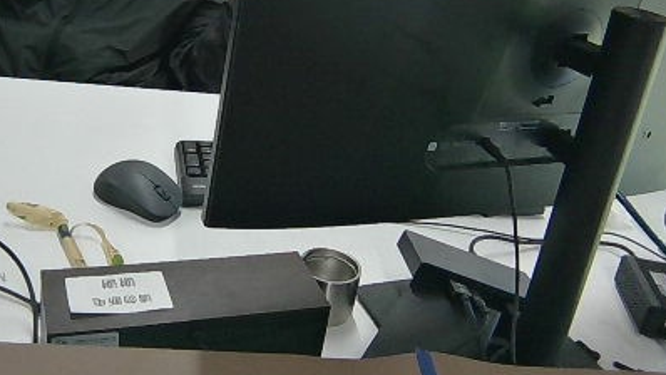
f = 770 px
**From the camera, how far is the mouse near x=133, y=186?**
85.0 centimetres

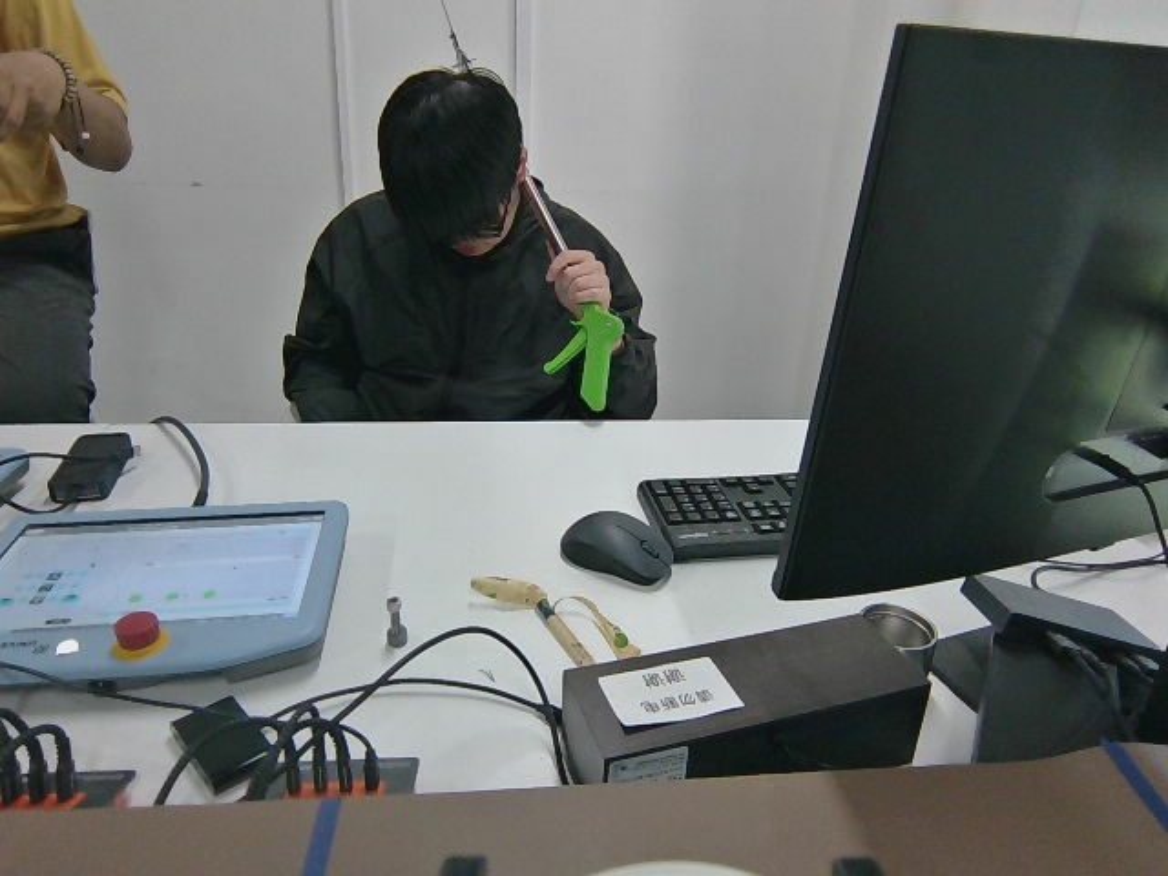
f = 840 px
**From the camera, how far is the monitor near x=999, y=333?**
45.4 centimetres

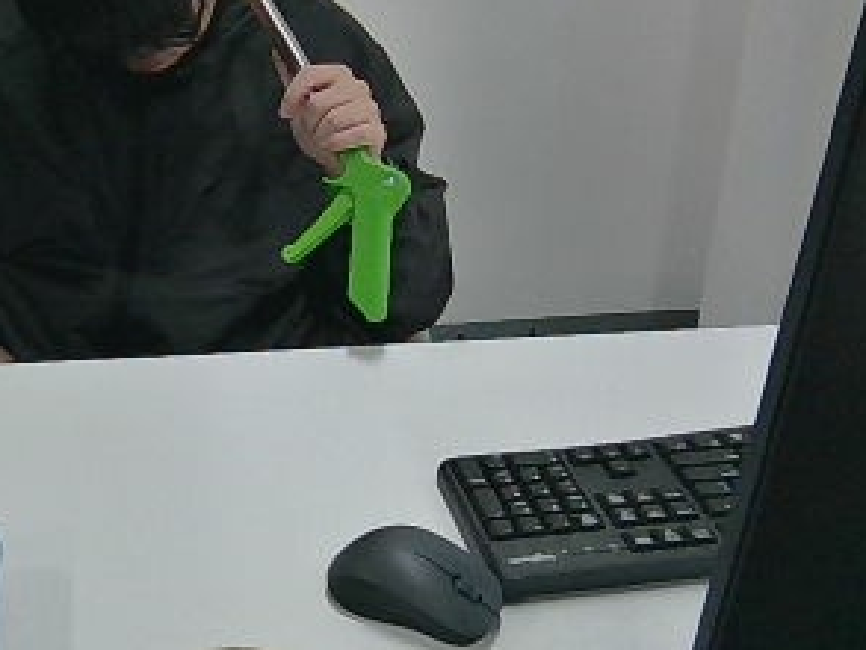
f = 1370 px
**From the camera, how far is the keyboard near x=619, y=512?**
87.9 centimetres

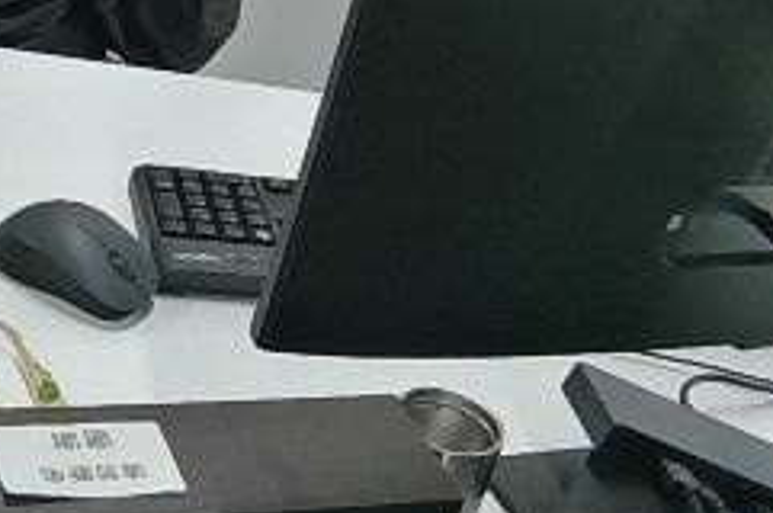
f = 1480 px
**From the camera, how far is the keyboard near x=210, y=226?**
94.5 centimetres

